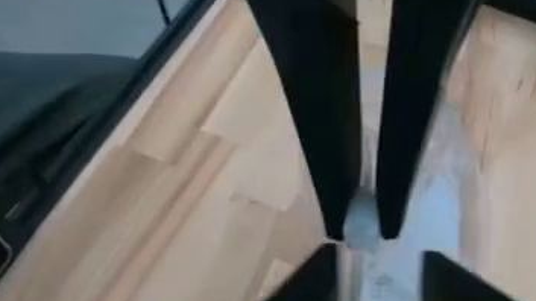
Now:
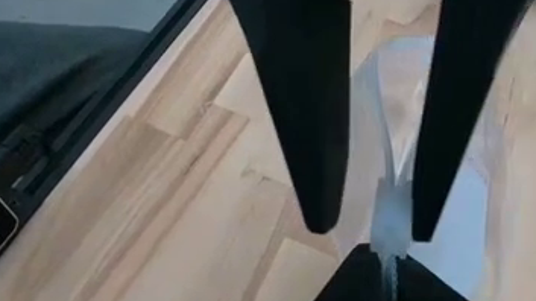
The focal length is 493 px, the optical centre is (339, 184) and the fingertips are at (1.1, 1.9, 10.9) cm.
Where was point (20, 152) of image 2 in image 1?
[11, 184]
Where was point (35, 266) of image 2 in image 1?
[30, 295]
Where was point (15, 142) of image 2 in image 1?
[6, 173]
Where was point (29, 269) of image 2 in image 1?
[24, 299]
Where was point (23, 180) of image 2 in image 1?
[16, 210]
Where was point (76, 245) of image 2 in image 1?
[69, 273]
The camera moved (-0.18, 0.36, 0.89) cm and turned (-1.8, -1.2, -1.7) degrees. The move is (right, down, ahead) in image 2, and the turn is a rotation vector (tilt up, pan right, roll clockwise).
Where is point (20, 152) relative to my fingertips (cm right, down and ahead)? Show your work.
Same point in image 1: (11, 184)
Lens distortion: small
Corrected for the turn = (11, 184) rotated by (1.8, 1.2, 1.7) degrees = (26, 159)
Disparity in y = 159 − 152 = 7 px, too small to triangulate
Depth by eye ≈ 27.6 cm
Right of the camera = (x − centre x) × depth ÷ focal length = (20 − 339) × 27.6 ÷ 493 = -17.9 cm
Down from the camera = (y − centre y) × depth ÷ focal length = (152 − 184) × 27.6 ÷ 493 = -1.8 cm
Offset = (right, down, depth) − fingertips = (-17.9, -1.8, 27.6) − (1.1, 1.9, 10.9) = (-19.0, -3.7, 16.7) cm
Would closing now pinch that exact spot? no
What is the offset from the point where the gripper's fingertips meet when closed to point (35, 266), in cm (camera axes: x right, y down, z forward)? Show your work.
Same point in image 1: (30, 295)
Lens distortion: small
Corrected for the turn = (30, 295) rotated by (1.8, 1.2, 1.7) degrees = (43, 269)
Disparity in x = 43 − 35 = 8 px, too small to triangulate
Depth by eye ≈ 27.5 cm
Right of the camera ≈ -17.1 cm
Down from the camera ≈ 4.7 cm
Offset = (right, down, depth) − fingertips = (-17.1, 4.7, 27.5) − (1.1, 1.9, 10.9) = (-18.2, 2.8, 16.6) cm
Would closing now pinch that exact spot? no
